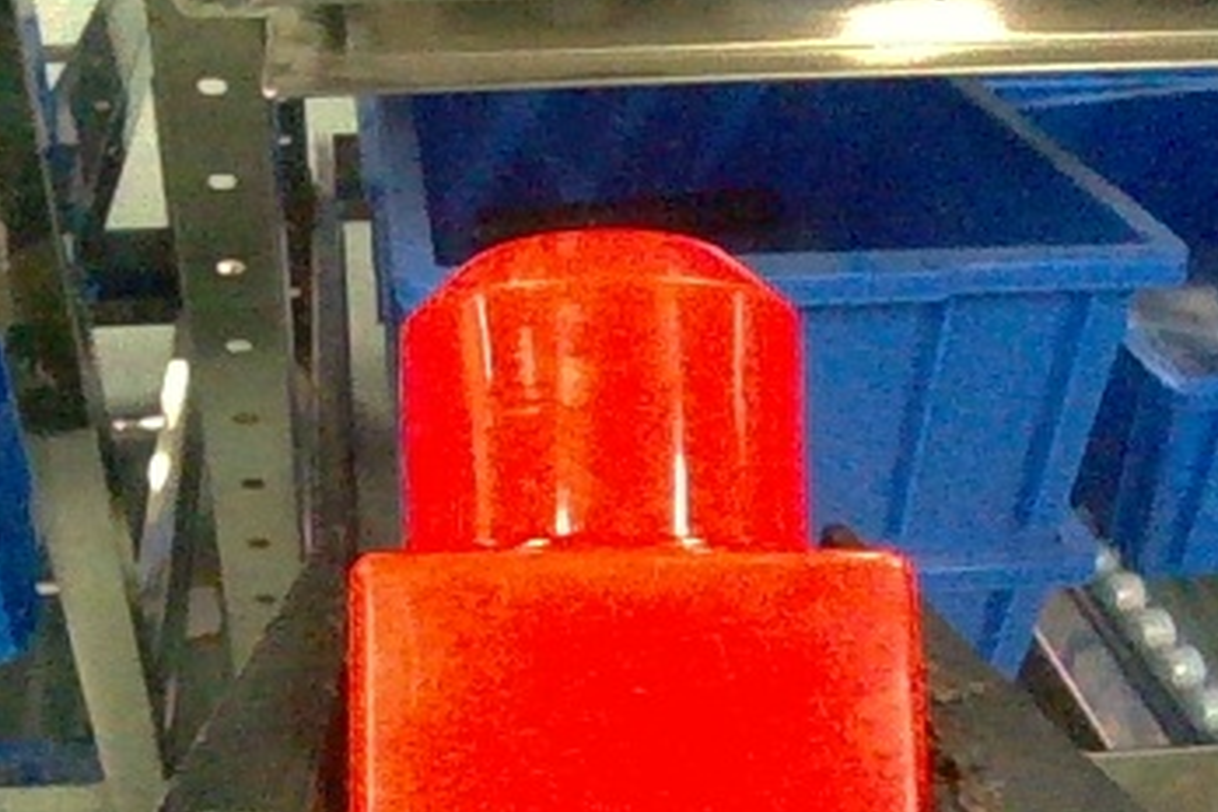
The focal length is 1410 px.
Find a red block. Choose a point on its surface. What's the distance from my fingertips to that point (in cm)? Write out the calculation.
Where the fingertips would meet: pixel (533, 696), depth ~ 10.1 cm
Red block: pixel (631, 729), depth ~ 7.5 cm
Ahead = object depth - fingertip depth = 7.5 - 10.1 = -2.6 cm
Right of the fingertips ~ 0.3 cm
Down from the fingertips ~ -0.4 cm
Total distance = sqrt(ahead**2 + right**2 + down**2) = sqrt((-2.6)**2 + 0.3**2 + (-0.4)**2) = 2.6 cm
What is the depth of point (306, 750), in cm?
7.7
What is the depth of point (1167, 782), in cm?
81.7
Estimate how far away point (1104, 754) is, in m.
0.804
